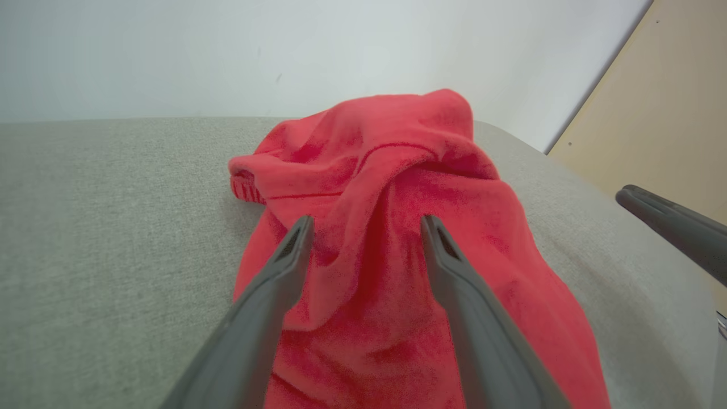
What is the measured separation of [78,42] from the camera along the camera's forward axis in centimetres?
29.4

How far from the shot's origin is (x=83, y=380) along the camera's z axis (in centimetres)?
9.0

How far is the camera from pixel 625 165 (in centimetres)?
85.2

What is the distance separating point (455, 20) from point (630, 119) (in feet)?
2.341

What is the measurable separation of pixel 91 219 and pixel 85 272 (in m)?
0.036

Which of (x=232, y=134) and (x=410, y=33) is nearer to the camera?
(x=232, y=134)

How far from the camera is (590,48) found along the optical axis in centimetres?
86.1

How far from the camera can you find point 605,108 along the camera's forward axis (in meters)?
0.894

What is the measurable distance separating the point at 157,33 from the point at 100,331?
371 millimetres

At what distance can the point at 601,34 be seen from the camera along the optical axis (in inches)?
33.04

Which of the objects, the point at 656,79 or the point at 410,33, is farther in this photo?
the point at 656,79

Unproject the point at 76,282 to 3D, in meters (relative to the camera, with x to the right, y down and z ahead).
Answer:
(-0.121, 0.036, 0.113)

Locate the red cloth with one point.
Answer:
(398, 170)

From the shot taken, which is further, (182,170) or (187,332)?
(182,170)

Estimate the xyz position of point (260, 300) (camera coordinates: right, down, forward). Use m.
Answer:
(-0.025, 0.026, 0.071)

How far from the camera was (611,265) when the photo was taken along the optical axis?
289 mm

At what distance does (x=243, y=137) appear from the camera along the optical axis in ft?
0.875

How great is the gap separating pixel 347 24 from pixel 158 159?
390 millimetres
